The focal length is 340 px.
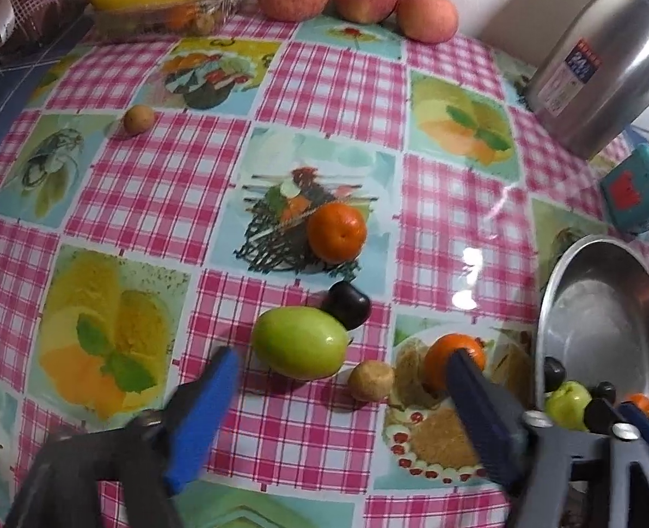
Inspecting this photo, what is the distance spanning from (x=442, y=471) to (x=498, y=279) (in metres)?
0.144

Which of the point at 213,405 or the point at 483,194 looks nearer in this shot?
the point at 213,405

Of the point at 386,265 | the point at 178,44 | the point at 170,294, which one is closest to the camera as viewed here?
the point at 170,294

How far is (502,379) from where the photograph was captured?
0.667 ft

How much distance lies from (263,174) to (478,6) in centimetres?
36.8

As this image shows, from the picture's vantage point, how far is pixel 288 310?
172 mm

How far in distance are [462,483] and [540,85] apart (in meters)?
0.403

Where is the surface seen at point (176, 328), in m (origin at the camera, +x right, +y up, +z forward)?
(-0.092, -0.040, 0.191)

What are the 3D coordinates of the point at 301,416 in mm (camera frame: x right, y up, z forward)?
(-14, -90, 183)

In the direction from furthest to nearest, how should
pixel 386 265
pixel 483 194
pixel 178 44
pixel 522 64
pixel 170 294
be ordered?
pixel 522 64 > pixel 178 44 > pixel 483 194 > pixel 386 265 > pixel 170 294

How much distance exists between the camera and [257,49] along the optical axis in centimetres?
27.8

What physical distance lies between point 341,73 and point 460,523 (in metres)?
0.381

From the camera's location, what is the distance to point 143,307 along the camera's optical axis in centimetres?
19.1

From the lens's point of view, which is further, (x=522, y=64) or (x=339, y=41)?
(x=522, y=64)

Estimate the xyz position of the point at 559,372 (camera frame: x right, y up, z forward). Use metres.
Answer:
(0.167, -0.079, 0.187)

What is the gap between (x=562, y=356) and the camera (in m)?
0.213

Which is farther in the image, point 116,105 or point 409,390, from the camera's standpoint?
point 116,105

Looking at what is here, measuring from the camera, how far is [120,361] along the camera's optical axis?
178 millimetres

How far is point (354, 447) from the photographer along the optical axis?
0.589ft

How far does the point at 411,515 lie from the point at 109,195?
1.014 feet

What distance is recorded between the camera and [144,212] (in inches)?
8.35

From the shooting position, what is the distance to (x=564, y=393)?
177mm

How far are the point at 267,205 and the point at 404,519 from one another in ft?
0.759
